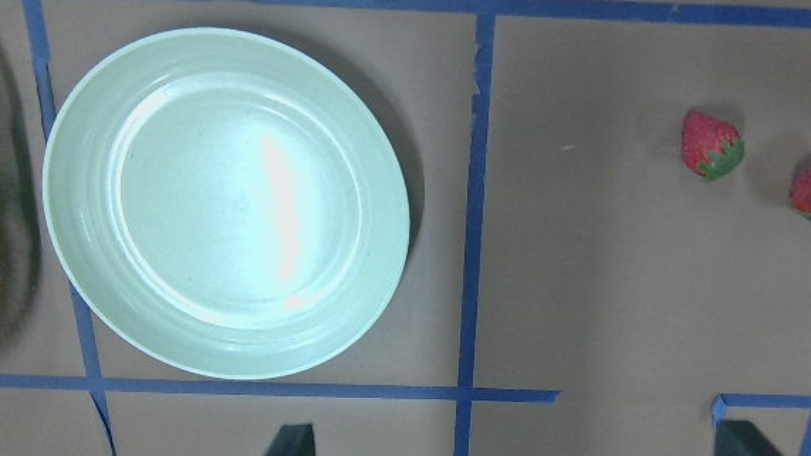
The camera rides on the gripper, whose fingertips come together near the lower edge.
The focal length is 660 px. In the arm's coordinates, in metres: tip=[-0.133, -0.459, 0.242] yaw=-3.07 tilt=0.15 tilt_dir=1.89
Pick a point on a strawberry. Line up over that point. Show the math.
Strawberry: pixel (712, 142)
Spot straight below the gripper: (478, 200)
Offset right in the image ≈ 0.124 m
Offset up in the image ≈ 0.035 m
Image right, in the arm's axes = (cos(yaw), sin(yaw)) = (cos(-3.07), sin(-3.07)) = (-0.997, -0.072)
Image up, in the arm's axes = (-sin(yaw), cos(yaw)) = (0.072, -0.997)
Move = offset right × image right + offset up × image up = 0.124 × (-0.997, -0.072) + 0.035 × (0.072, -0.997) = (-0.121, -0.044) m
Goal = tip + move = (-0.133, -0.459) + (-0.121, -0.044) = (-0.254, -0.503) m
Distance to move = √((-0.121)² + (-0.044)²) = 0.129 m
Lined up before moving (within 0.02 m)? 0.129 ≥ 0.02, so no
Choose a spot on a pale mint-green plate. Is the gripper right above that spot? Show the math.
Pale mint-green plate: pixel (225, 196)
Spot straight below the gripper: (478, 200)
Offset right in the image ≈ -0.145 m
Offset up in the image ≈ 0.007 m
Image right, in the arm's axes = (cos(yaw), sin(yaw)) = (cos(-3.07), sin(-3.07)) = (-0.997, -0.072)
Image up, in the arm's axes = (-sin(yaw), cos(yaw)) = (0.072, -0.997)
Move = offset right × image right + offset up × image up = -0.145 × (-0.997, -0.072) + 0.007 × (0.072, -0.997) = (0.145, 0.003) m
Goal = tip + move = (-0.133, -0.459) + (0.145, 0.003) = (0.012, -0.456) m
Distance to move = √(0.145² + 0.003²) = 0.145 m
Lined up (within 0.02 m)? 0.145 ≥ 0.02, so no
